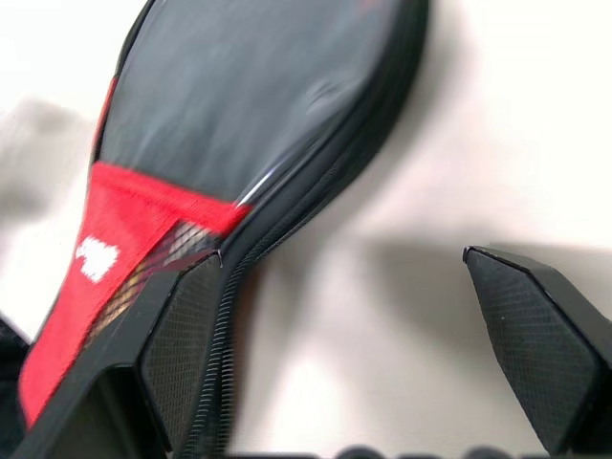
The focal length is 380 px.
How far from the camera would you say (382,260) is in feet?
0.406

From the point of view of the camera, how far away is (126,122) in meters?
0.194

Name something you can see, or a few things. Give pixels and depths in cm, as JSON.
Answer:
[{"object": "case", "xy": [258, 116], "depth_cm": 14.6}]

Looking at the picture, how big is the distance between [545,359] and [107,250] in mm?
157

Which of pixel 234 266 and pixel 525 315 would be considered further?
pixel 234 266

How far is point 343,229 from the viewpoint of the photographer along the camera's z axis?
13.4 cm

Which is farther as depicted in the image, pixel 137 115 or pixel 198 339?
pixel 137 115

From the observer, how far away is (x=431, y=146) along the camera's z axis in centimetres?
12.4

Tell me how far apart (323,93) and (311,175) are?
0.030 m

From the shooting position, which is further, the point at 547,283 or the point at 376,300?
the point at 376,300

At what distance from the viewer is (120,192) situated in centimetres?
17.1

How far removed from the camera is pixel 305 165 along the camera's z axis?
0.398 feet

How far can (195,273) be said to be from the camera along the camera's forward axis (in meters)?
0.083

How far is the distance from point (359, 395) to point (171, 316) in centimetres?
7.4

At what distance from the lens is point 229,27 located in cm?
17.2

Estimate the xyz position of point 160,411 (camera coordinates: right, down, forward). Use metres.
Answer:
(-0.024, 0.031, 0.063)

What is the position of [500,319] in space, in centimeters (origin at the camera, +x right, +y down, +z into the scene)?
(4.7, 2.1, 8.8)

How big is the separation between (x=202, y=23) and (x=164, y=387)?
0.580ft
